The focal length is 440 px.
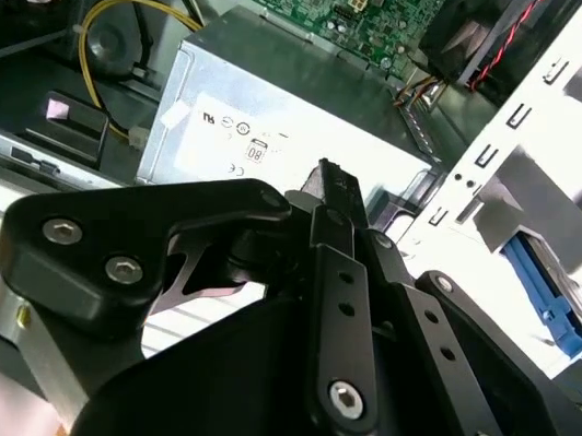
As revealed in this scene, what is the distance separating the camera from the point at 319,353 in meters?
0.07

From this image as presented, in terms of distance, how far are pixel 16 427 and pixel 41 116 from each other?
33.3cm

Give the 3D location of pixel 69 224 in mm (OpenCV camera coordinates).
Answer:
(-41, 1, 81)

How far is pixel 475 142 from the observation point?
7.67 inches

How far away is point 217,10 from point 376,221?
0.690 ft

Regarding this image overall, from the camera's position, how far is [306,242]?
4.55 inches

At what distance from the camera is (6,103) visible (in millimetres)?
267

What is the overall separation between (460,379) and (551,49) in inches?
6.03

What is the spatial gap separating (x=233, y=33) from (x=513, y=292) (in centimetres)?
39.1

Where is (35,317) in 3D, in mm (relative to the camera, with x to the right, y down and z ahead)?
(-44, 17, 75)

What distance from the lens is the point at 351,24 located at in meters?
0.31

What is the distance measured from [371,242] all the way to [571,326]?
0.24 metres

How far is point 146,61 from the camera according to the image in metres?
0.34

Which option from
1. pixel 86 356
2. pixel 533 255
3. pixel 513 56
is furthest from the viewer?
pixel 533 255

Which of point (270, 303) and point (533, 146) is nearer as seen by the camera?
point (270, 303)

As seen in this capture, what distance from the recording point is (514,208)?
1.268 ft

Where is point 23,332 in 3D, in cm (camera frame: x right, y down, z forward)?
(-4.9, 2.1, 7.9)

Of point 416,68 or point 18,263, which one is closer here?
point 18,263

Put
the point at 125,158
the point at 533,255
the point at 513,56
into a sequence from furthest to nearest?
the point at 533,255 → the point at 125,158 → the point at 513,56

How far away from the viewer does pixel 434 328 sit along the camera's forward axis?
0.09 m

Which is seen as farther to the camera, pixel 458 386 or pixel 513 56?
pixel 513 56

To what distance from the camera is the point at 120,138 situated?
28.4 cm

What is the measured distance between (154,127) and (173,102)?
17 mm
